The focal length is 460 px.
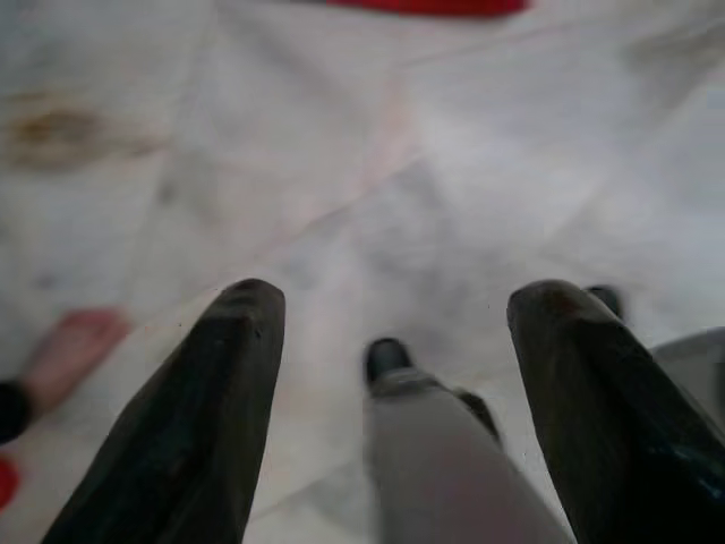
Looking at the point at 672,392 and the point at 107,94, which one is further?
the point at 107,94

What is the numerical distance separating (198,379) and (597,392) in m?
0.055

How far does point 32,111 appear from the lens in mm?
833

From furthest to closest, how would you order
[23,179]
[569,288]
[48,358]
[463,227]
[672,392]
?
[23,179] > [48,358] > [463,227] > [569,288] > [672,392]

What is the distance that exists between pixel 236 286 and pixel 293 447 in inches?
23.19

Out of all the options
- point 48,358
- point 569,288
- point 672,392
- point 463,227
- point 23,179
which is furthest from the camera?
point 23,179

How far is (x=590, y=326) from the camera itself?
0.241 ft

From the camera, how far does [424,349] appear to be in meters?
0.617

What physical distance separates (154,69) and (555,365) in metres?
0.896

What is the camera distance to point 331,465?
24.66 inches

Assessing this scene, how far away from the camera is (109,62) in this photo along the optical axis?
32.30 inches

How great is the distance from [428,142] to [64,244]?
61.2 centimetres

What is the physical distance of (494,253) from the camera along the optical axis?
2.020 feet

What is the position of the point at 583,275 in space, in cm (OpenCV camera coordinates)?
(29.1, 0.1, 61.2)

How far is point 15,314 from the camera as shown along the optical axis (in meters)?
0.747

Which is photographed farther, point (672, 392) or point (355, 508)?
point (355, 508)

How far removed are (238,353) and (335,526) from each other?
655 mm

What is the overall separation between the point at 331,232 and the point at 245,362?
1.839 feet

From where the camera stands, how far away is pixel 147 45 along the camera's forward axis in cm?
80.4

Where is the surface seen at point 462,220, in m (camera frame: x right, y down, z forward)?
(0.130, -0.073, 0.617)

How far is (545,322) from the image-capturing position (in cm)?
8.4

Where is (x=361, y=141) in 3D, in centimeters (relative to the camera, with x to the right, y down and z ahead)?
(-0.6, -18.3, 62.6)

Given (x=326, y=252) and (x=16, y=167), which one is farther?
(x=16, y=167)
